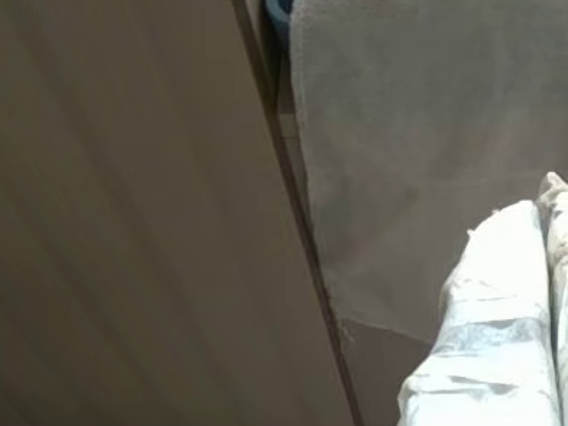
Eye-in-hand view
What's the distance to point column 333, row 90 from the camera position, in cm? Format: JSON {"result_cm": 37.8}
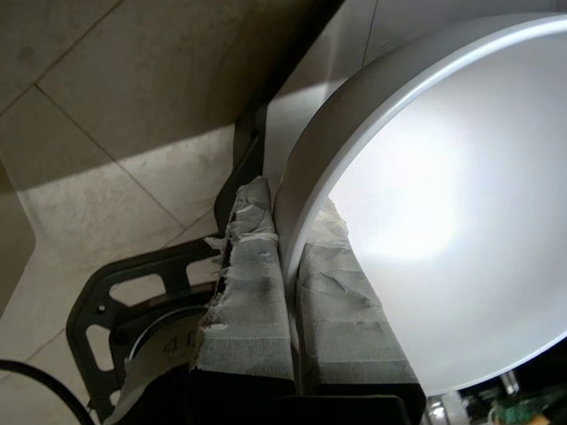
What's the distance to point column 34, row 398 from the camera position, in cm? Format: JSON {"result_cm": 78.7}
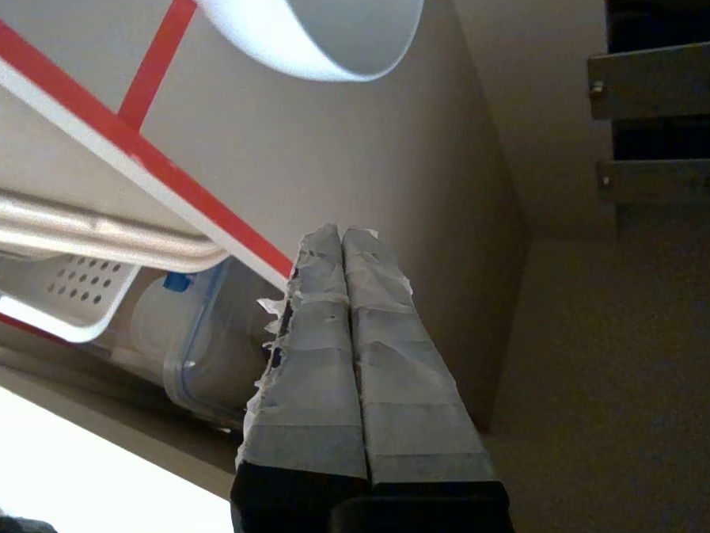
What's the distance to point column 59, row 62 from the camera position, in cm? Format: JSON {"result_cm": 14.5}
